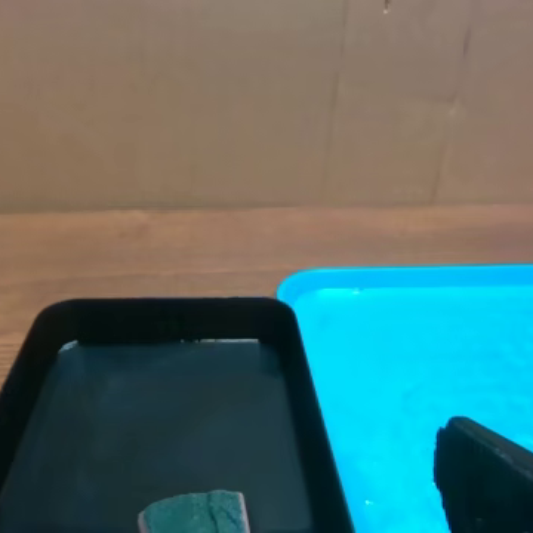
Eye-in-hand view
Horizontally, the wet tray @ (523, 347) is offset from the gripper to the right.
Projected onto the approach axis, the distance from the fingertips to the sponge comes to 3.3 in.
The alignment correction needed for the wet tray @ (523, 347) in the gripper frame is 9.7 in to the right and 5.7 in down.
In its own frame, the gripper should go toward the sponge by 0.1 in to the right and 5.2 in down.
